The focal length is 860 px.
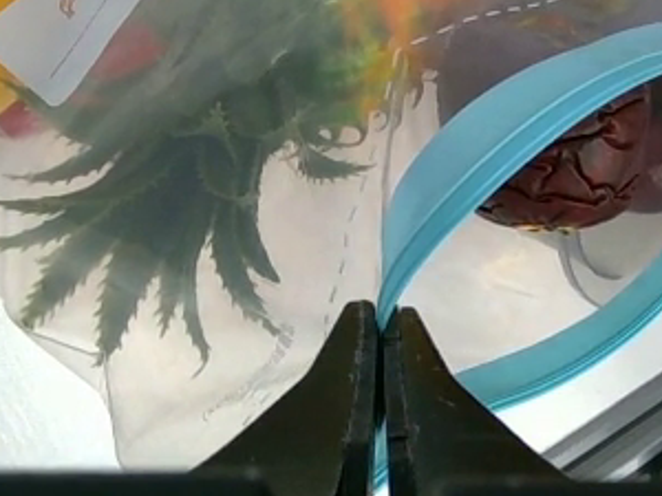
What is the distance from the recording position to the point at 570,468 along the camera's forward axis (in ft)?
1.690

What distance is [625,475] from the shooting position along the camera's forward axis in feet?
1.728

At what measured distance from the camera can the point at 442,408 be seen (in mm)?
95

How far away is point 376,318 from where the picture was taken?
134 millimetres

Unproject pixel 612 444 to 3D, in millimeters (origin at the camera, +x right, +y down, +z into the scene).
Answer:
(176, 122, 529)

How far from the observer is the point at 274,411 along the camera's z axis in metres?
0.096

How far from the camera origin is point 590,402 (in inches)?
19.94

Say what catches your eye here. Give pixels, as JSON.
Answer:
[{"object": "zip-top bag", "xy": [241, 73]}]

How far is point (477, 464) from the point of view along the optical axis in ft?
0.261

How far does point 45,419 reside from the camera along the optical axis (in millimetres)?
361
